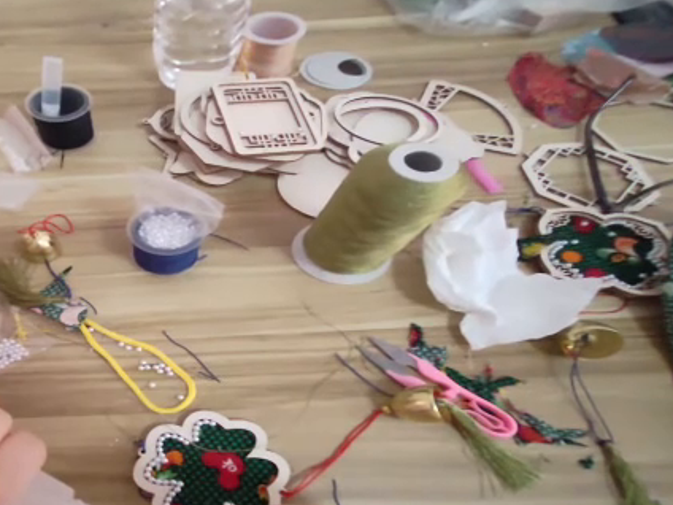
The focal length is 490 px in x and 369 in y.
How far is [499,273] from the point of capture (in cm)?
36.7

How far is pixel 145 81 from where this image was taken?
420 millimetres

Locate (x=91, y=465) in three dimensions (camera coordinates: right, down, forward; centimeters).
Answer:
(-12.4, 15.4, 23.1)

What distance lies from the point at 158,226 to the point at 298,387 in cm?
15.1

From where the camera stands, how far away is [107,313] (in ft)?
0.934

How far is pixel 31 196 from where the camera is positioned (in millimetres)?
318

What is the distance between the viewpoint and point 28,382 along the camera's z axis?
0.242 metres

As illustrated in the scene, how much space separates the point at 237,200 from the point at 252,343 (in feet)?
0.456

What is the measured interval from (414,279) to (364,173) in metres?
0.128

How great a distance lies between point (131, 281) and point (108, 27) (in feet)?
1.106

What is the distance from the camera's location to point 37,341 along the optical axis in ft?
0.845

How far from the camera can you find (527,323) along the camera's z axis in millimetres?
344

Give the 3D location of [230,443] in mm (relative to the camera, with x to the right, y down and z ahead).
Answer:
(-52, 138, 260)

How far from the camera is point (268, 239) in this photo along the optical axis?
351 millimetres

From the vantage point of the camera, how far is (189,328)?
0.296 m

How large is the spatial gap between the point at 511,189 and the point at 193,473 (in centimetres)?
33.5

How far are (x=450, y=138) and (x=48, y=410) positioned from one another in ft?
1.224

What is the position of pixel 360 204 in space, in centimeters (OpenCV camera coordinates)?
(0.9, -3.1, 27.9)
